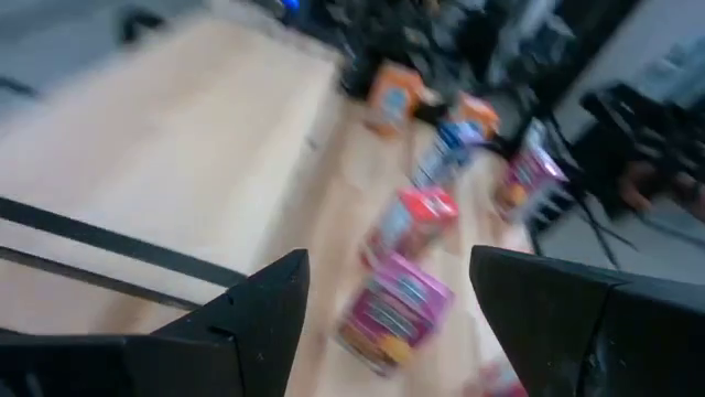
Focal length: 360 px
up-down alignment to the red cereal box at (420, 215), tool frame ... 9.0 cm down
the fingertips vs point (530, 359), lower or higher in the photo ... higher
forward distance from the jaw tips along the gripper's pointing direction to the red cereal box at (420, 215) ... 26.1 cm
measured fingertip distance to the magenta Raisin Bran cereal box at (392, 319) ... 22.4 cm
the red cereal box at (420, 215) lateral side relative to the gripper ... right
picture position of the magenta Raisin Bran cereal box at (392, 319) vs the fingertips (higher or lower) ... lower
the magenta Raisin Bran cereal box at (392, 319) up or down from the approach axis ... down
